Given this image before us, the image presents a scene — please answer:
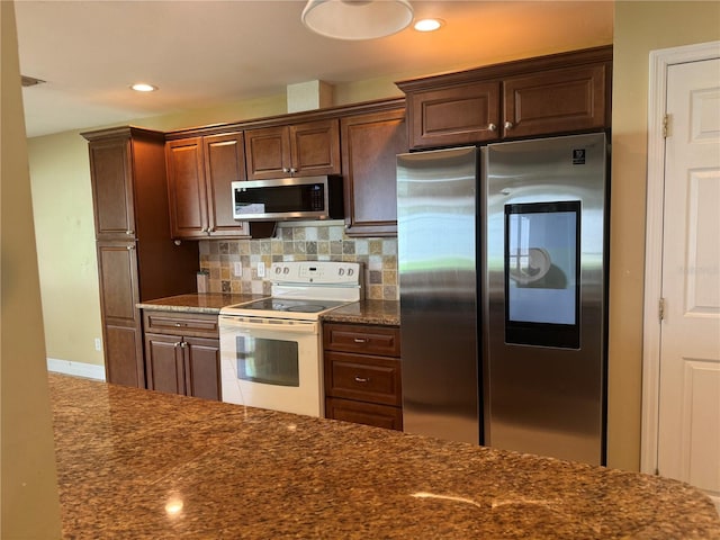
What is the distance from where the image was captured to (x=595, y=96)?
2.22 m

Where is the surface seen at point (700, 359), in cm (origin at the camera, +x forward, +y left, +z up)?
(212, -151, -40)

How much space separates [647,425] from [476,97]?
1791 millimetres

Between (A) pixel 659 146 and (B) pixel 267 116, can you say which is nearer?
(A) pixel 659 146

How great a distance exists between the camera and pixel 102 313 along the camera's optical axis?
385 centimetres

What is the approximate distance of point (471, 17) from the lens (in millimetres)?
2402

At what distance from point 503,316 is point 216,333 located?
196cm

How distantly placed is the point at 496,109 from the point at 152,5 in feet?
5.60

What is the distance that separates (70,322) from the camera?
5.08 m

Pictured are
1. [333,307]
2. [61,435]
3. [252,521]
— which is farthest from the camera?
[333,307]

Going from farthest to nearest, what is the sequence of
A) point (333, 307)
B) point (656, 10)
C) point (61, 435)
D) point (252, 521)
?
point (333, 307), point (656, 10), point (61, 435), point (252, 521)

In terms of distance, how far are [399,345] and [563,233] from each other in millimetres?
1049

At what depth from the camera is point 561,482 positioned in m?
0.88

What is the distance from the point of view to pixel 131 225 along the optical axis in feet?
11.8

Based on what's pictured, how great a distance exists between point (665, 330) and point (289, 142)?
2486mm

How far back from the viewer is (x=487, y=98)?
2434mm

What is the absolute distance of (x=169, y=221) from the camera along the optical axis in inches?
152

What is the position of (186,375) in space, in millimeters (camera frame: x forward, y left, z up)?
(3463, 1260, -763)

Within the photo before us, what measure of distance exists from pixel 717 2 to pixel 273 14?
1.94 m

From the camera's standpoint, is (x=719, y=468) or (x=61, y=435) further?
(x=719, y=468)

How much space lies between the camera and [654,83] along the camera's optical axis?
2113mm

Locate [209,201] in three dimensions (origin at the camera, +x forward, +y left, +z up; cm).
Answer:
(369, 116, 53)

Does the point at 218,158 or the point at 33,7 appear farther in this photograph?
the point at 218,158
